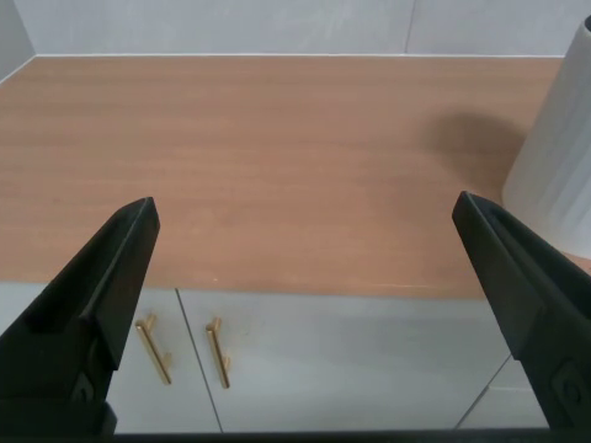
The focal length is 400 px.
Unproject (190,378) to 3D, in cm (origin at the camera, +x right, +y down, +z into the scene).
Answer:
(-14.6, 21.6, 54.1)

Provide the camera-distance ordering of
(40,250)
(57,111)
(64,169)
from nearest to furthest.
(40,250) → (64,169) → (57,111)

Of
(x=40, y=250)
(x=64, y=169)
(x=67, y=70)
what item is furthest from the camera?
(x=67, y=70)

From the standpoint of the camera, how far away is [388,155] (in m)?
0.527

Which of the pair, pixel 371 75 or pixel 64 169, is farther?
pixel 371 75

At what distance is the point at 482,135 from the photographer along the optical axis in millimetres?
564

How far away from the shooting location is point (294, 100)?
2.104 ft

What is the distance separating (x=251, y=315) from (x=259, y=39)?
0.577 meters

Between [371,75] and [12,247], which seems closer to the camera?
[12,247]

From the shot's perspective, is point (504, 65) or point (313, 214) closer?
point (313, 214)

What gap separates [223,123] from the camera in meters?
0.587

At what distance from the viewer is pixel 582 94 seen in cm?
32.5

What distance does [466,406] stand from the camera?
59.9 cm

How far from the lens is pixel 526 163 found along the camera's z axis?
398mm

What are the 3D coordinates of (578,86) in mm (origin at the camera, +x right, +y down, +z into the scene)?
(227, -109, 329)

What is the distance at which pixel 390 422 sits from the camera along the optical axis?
0.648 m

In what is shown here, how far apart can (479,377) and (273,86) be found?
535mm

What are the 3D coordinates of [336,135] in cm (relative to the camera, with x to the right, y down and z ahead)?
(5.6, -12.0, 56.3)

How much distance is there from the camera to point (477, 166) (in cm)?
50.9

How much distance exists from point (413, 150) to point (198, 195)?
0.937 feet

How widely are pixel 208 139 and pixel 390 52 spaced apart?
0.441 m

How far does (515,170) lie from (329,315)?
24.4 centimetres

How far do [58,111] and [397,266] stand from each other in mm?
571
